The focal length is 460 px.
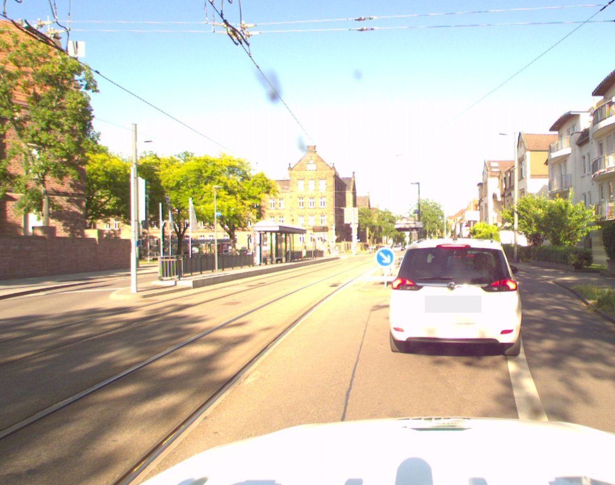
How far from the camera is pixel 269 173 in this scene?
197 ft

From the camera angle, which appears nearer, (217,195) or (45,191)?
(45,191)

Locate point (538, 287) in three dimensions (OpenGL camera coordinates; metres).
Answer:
(8.01, -1.58, -14.64)

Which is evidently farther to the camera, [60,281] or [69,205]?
[69,205]

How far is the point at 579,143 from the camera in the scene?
3004cm

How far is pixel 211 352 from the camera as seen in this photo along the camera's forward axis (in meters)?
7.38

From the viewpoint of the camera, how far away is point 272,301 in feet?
45.5

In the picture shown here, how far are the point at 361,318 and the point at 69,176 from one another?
40.0 meters

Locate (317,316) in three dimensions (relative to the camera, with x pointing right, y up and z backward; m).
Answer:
(0.34, -1.61, -10.40)

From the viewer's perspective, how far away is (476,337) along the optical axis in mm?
5458

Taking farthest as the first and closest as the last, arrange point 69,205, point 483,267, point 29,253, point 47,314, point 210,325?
point 69,205, point 29,253, point 47,314, point 210,325, point 483,267

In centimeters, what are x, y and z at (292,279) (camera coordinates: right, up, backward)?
(-44, -173, -2279)

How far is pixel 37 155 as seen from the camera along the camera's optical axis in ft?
140

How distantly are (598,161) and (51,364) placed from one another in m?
27.4

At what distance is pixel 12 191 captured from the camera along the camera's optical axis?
41211mm

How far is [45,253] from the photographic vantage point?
1156 inches

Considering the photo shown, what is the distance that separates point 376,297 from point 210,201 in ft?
148

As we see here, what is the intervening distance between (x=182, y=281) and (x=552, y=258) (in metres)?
18.7

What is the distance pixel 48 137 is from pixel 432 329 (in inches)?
1397

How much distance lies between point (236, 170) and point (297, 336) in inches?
2167

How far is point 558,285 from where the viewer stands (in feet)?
50.9

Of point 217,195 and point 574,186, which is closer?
point 574,186

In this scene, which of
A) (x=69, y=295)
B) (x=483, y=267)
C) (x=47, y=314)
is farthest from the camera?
(x=69, y=295)
